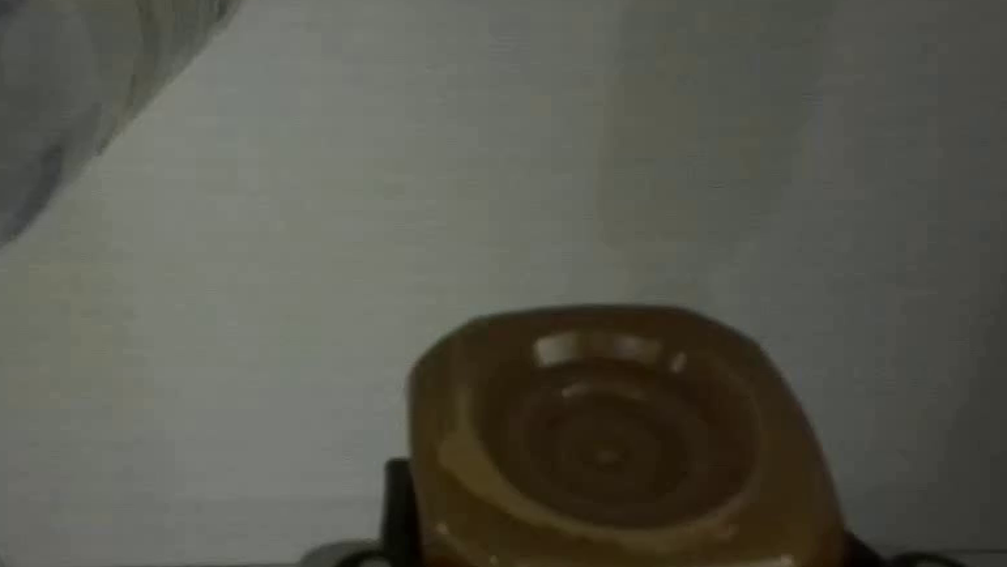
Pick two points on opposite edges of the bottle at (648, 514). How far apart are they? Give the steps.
True size ≈ 5.7 cm
Opposite edges: (424, 544), (833, 491)
Size in pixels = √((833 − 424)² + (544 − 491)²) = 412 px
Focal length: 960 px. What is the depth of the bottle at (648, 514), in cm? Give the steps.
Distance from the camera = focal length × true size ÷ size in pixels = 960 × 5.7 ÷ 412 = 13.3 cm
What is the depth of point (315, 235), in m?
0.411
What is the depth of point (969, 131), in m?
0.372
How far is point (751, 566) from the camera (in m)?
0.123
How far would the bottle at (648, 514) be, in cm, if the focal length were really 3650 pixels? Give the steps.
Distance from the camera = focal length × true size ÷ size in pixels = 3650 × 5.7 ÷ 412 = 50.5 cm
